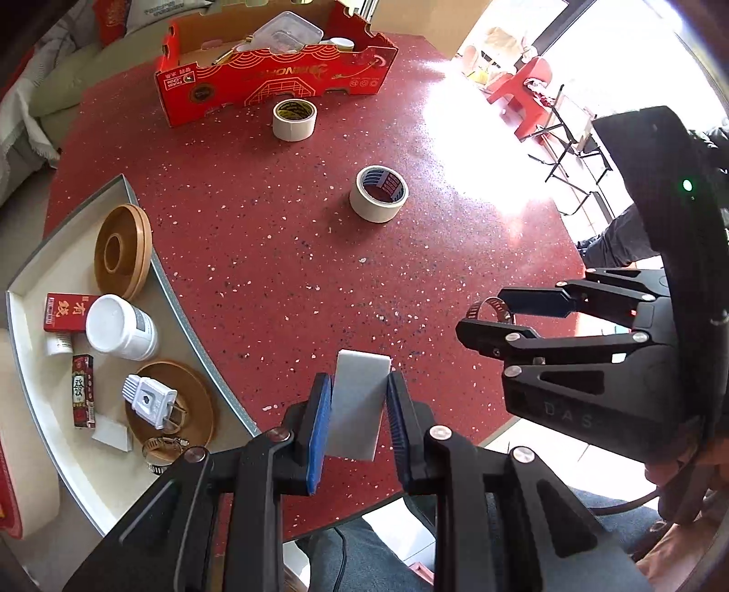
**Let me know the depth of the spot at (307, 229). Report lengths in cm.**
25.2 centimeters.

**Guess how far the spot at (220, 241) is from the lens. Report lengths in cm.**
22.9 centimeters.

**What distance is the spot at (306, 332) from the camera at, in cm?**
23.5 centimeters.

